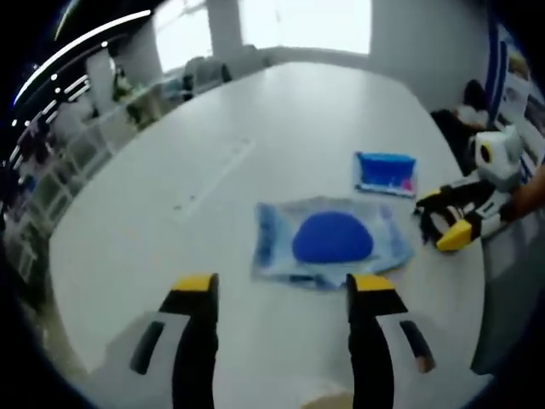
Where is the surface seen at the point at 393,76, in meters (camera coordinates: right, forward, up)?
(1.346, 1.438, 1.460)

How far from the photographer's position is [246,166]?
359 mm

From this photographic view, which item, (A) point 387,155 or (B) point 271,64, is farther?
(B) point 271,64

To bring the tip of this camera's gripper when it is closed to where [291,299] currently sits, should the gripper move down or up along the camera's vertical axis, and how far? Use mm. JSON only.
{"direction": "down", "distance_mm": 69}

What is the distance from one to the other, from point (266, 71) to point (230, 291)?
1421 mm

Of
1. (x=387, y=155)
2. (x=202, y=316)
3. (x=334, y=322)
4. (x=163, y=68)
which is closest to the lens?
(x=202, y=316)

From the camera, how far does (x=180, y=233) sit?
0.860 feet

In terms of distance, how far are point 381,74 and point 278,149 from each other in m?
2.15

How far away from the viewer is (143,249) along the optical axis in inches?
9.45

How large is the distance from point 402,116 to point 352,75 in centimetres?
78.2

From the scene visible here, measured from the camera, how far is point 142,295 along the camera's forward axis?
188 mm

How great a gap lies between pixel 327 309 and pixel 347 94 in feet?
2.71

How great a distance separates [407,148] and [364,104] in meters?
0.32

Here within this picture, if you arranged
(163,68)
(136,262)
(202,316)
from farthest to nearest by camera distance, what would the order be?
(163,68) → (136,262) → (202,316)

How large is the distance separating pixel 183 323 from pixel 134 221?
1.127ft

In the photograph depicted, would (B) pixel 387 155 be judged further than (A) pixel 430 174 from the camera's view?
No

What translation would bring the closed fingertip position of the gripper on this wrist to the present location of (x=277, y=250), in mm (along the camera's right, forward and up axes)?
(-1, 102, -15)

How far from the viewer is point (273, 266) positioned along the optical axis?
0.700ft

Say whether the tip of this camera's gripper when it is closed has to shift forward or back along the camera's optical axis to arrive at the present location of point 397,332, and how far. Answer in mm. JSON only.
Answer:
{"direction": "back", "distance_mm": 76}

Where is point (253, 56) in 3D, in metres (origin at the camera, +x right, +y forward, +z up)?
(-0.237, 1.240, 1.288)

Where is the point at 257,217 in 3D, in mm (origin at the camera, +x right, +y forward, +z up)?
(-30, 242, -24)

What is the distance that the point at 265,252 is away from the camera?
219 millimetres

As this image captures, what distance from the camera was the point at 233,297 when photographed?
0.20 meters

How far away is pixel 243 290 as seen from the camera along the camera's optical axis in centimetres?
20.4

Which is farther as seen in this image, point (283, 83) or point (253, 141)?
point (283, 83)

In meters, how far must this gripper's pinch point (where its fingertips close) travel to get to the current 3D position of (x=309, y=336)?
0.12

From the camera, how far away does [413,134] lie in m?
0.45
